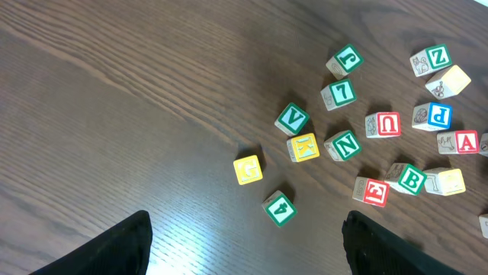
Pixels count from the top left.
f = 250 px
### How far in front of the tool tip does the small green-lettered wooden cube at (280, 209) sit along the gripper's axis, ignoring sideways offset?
Around 16.0 centimeters to go.

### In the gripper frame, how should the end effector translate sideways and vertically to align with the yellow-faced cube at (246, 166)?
To line the gripper up with the yellow-faced cube at (246, 166) in its own frame, it should move 0.1 centimeters to the right and 9.3 centimeters down.

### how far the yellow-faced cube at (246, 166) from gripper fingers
roughly 20.7 centimeters

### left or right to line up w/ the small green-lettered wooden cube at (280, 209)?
Easy: right.

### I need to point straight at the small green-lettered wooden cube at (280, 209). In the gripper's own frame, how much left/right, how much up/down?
The gripper should go 4.2 centimeters to the right and 13.8 centimeters down.

